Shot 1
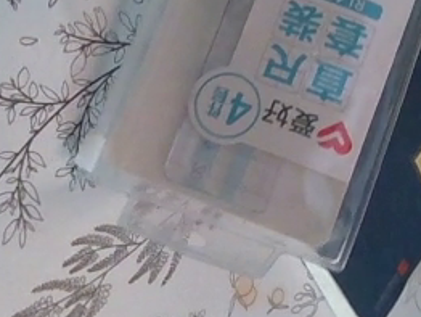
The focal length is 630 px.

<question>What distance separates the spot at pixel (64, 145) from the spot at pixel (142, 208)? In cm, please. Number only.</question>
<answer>3.6</answer>
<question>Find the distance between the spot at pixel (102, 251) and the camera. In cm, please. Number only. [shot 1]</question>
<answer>20.9</answer>
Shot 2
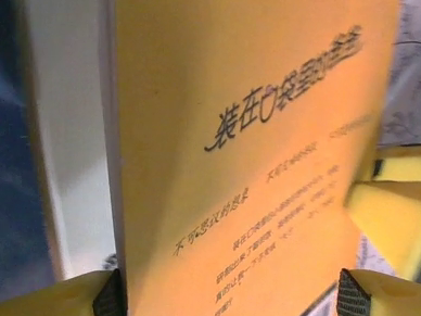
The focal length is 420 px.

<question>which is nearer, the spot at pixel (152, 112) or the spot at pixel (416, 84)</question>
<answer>spot at pixel (152, 112)</answer>
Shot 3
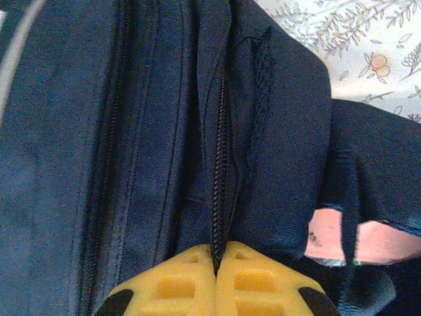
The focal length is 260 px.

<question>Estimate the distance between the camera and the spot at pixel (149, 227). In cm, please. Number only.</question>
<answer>9.4</answer>
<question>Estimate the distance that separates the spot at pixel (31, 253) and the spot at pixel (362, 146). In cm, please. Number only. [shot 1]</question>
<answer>10.7</answer>
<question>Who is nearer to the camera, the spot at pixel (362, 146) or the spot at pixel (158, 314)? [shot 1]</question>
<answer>spot at pixel (362, 146)</answer>
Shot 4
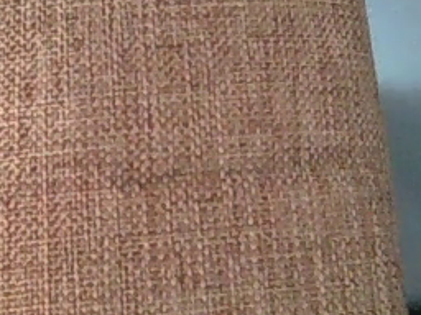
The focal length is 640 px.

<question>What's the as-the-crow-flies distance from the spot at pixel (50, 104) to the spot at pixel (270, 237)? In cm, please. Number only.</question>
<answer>2.8</answer>
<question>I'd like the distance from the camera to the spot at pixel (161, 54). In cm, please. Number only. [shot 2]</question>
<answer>8.3</answer>
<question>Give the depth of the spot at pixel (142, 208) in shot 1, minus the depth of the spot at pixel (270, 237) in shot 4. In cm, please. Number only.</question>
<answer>14.7</answer>
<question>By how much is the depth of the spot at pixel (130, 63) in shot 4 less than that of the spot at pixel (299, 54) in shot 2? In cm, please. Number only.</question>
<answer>4.8</answer>
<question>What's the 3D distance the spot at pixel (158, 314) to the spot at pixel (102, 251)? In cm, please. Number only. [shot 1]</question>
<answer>3.3</answer>
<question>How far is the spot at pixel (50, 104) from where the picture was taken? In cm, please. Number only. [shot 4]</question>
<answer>7.0</answer>
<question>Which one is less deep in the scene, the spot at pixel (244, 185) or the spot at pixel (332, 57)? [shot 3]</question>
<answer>spot at pixel (244, 185)</answer>
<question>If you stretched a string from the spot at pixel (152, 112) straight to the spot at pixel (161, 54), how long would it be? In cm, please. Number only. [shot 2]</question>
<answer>1.2</answer>
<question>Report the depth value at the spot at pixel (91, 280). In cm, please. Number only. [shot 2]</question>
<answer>8.6</answer>
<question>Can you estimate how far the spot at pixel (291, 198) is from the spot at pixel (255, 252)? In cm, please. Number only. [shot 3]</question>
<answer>2.8</answer>
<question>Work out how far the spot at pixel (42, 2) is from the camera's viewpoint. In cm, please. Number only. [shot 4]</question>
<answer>7.2</answer>
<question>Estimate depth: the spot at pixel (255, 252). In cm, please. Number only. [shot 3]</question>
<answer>8.3</answer>
